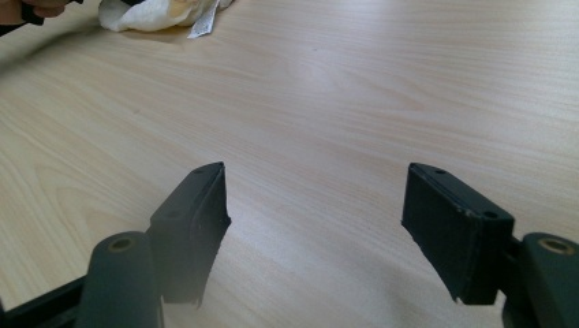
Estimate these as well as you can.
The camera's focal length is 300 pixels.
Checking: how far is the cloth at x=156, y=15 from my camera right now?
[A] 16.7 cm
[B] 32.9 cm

B

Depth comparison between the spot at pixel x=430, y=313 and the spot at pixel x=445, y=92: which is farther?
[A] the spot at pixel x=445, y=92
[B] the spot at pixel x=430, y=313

A

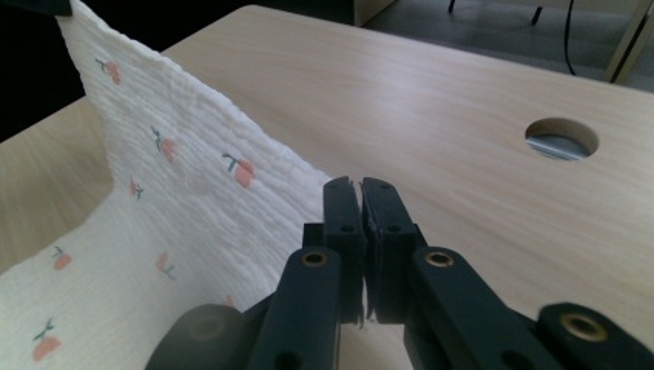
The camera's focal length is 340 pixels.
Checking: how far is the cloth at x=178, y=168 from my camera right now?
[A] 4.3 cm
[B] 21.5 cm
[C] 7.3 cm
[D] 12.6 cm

B

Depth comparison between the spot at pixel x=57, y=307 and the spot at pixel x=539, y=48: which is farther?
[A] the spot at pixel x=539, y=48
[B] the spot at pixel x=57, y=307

A

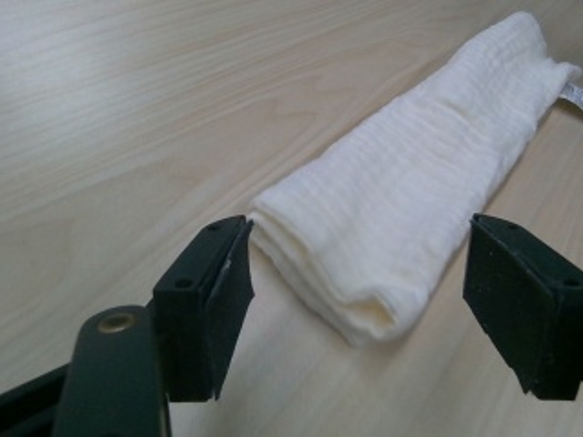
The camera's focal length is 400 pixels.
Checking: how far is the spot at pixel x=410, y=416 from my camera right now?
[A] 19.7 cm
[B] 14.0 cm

B

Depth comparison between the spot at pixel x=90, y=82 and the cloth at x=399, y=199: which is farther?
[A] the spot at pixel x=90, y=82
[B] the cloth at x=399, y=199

A

